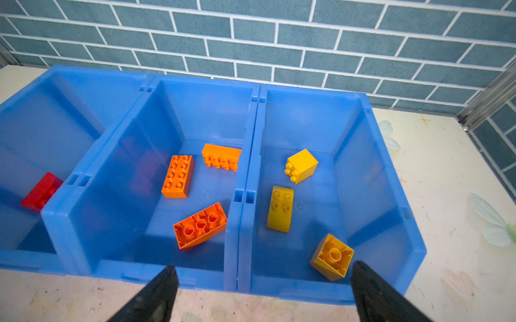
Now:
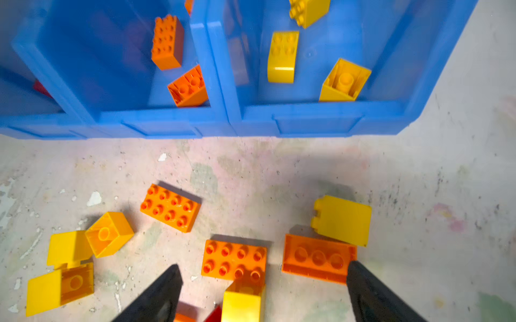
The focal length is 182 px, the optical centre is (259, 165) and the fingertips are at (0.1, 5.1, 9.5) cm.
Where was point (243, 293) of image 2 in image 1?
out of view
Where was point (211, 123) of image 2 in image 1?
[215, 282]
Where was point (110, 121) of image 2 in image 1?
[108, 272]
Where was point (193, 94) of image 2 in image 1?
[198, 238]
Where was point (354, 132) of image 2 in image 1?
[344, 304]
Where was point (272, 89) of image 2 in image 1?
[269, 238]
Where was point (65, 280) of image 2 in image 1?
out of view
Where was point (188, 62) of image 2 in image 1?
[194, 194]
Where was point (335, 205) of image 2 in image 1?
out of view
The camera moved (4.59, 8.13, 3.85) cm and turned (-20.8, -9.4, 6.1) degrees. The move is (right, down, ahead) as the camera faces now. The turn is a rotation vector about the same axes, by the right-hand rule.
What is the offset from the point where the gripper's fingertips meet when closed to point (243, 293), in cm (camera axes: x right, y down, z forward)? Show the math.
Match in image 1: out of view, so can't triangulate
Depth ≈ 15.3 cm
Right of the camera ≈ -1.4 cm
Down from the camera ≈ 10.1 cm
From the fingertips = (right, down, depth) - fingertips = (-1.4, 10.1, 15.3) - (0.1, 5.1, 9.5) = (-1.5, 5.0, 5.8) cm
Between the fingers? no
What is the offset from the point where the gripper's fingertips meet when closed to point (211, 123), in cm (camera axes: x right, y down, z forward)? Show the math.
Match in image 1: (215, 282)
Lens distortion: small, but non-square pixels can throw off triangulation
Depth ≈ 16.9 cm
Right of the camera ≈ -4.5 cm
Down from the camera ≈ -3.7 cm
From the fingertips = (right, down, depth) - fingertips = (-4.5, -3.7, 16.9) - (0.1, 5.1, 9.5) = (-4.6, -8.8, 7.4) cm
Between the fingers? no
